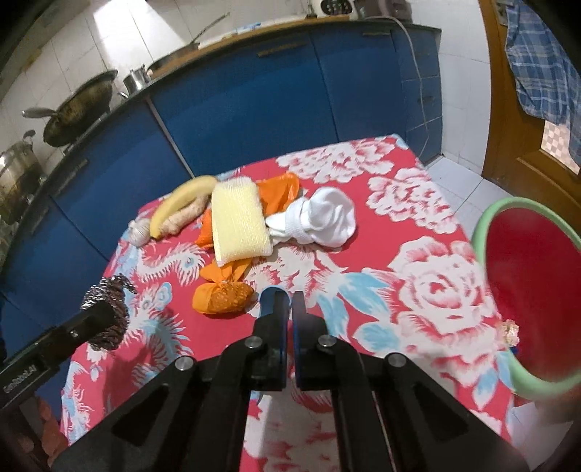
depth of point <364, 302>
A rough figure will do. 160 millimetres
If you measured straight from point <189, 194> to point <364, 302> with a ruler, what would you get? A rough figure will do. 305 millimetres
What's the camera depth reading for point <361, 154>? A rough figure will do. 296 millimetres
